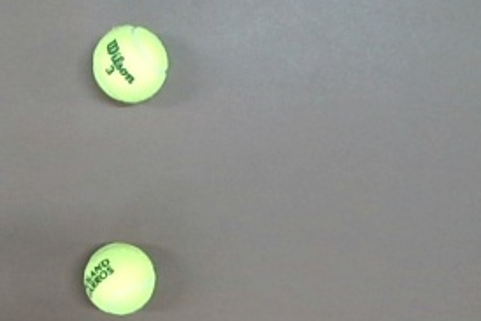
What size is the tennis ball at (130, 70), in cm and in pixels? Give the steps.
Actual size ~ 6.5 cm
Edges: (130, 27), (130, 102)
Size in the image = 102 - 27 = 75 px
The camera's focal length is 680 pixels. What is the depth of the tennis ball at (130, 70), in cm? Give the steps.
Depth = focal length * actual size / size in the image = 680 * 6.5 / 75 = 58.9 cm
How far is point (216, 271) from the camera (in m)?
0.68
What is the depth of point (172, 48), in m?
0.64
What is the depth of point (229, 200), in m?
0.67
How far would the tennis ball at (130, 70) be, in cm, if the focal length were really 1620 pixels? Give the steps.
Depth = focal length * actual size / size in the image = 1620 * 6.5 / 75 = 140.4 cm
